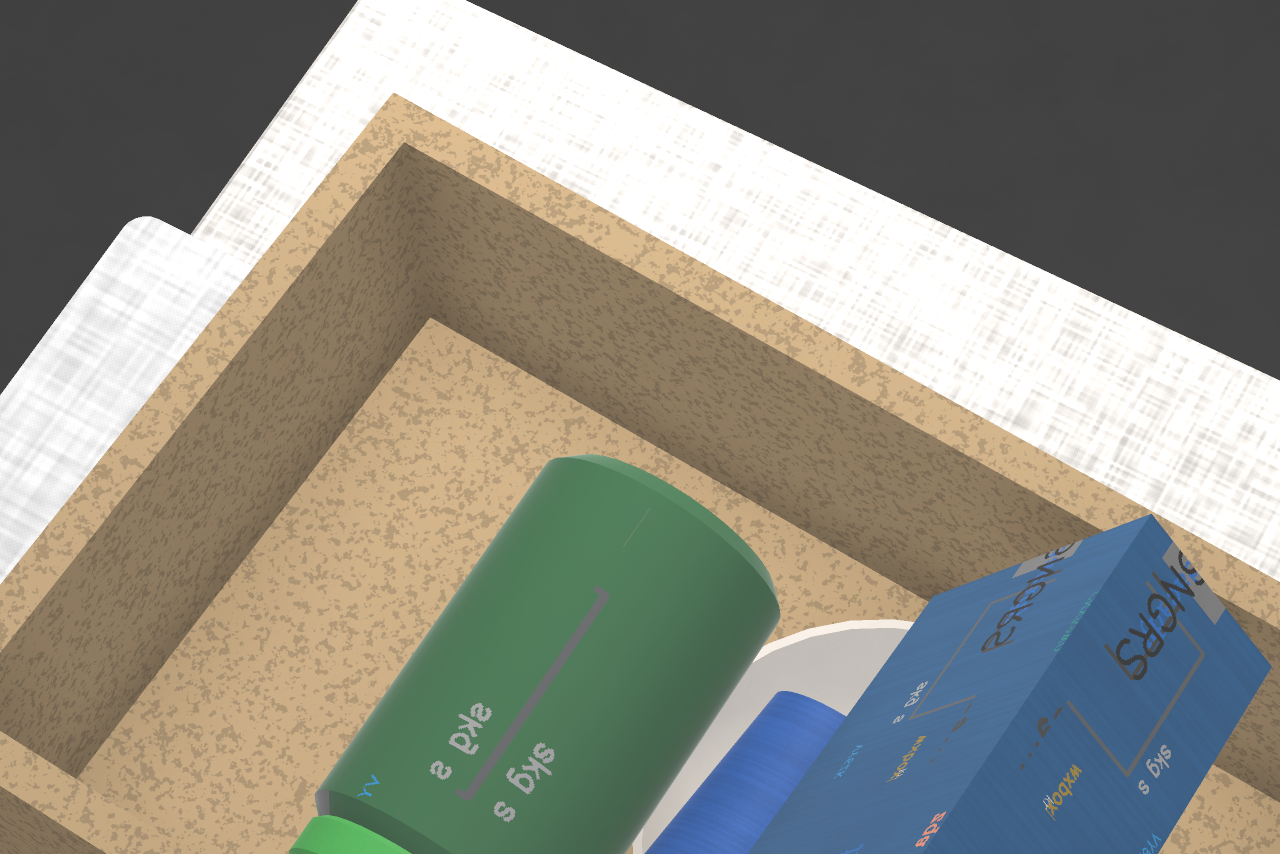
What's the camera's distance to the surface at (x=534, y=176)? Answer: 112 cm.
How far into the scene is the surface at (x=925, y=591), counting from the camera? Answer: 117 cm.
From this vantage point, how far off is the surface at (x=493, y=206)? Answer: 113 cm.
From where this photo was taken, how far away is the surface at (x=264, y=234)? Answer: 125 cm.
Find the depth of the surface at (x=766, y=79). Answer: 236 cm.
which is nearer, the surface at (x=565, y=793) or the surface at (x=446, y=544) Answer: The surface at (x=565, y=793).
